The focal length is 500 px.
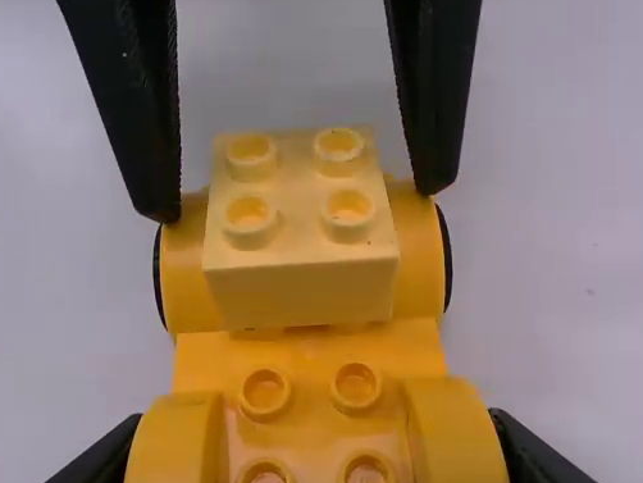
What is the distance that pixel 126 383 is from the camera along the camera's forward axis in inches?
4.48

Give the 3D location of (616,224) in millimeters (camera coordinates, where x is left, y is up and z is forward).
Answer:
(-81, 4, 138)

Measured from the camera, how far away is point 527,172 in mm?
151

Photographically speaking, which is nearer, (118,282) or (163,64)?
(163,64)

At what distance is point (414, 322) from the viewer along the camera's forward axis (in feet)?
0.329

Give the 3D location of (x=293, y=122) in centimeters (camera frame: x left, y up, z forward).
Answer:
(0.9, 3.9, 16.8)

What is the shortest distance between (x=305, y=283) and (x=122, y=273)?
69 mm

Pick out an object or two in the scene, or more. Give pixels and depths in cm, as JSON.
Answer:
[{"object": "pale brick", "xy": [301, 232], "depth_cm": 8.6}]

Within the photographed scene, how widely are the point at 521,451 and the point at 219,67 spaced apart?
16.4cm

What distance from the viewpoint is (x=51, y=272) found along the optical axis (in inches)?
5.25

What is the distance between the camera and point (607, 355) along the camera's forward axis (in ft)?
0.379

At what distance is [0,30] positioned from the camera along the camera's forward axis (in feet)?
0.685

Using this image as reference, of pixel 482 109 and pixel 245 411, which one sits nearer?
pixel 245 411

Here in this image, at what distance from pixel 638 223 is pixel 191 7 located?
18.8 centimetres

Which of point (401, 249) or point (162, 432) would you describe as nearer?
point (162, 432)

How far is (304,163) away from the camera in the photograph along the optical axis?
0.098 meters

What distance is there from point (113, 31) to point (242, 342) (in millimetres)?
59

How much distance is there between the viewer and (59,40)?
20.3cm
